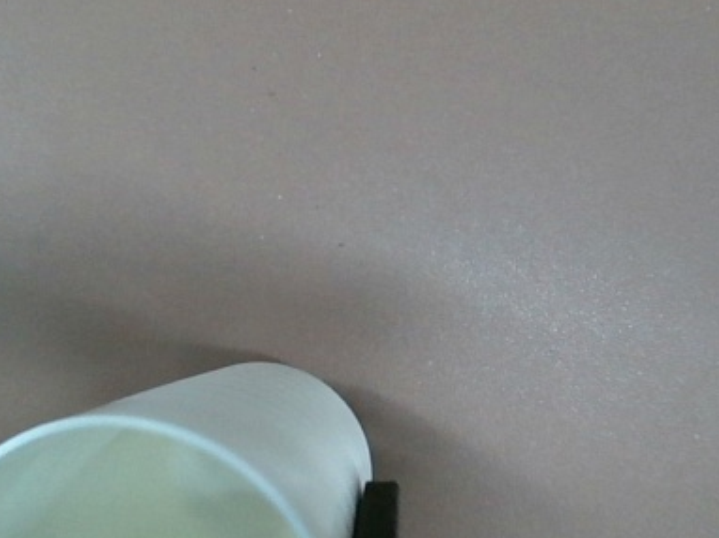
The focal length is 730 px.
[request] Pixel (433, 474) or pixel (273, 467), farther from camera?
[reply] pixel (433, 474)
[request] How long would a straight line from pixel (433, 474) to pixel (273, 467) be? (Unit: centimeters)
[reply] about 9.6 centimetres
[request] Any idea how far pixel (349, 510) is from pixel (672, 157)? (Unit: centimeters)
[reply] about 14.0 centimetres
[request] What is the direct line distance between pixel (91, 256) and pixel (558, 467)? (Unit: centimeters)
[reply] about 14.6 centimetres
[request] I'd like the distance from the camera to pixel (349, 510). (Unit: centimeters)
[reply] about 14.4 centimetres
